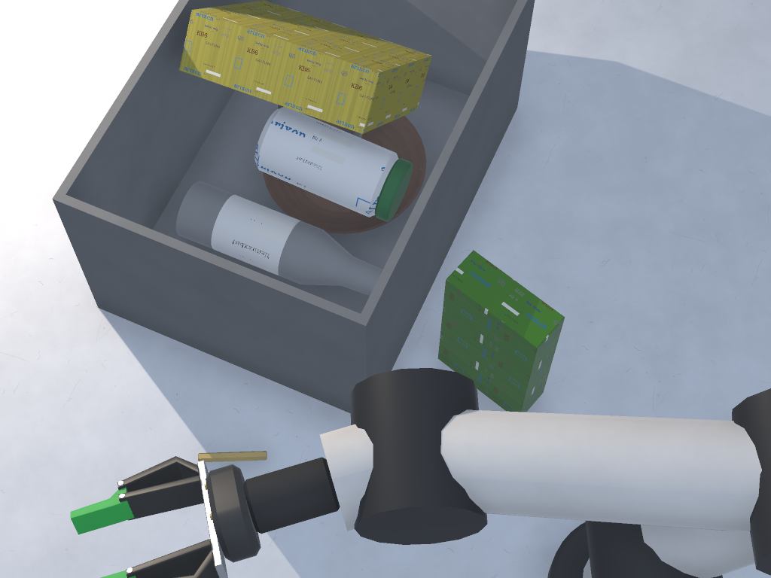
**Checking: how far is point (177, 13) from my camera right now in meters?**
1.29

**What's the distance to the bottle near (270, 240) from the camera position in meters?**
1.36

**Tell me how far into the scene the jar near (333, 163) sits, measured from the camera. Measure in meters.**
1.33

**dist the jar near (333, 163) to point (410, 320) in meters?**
0.17

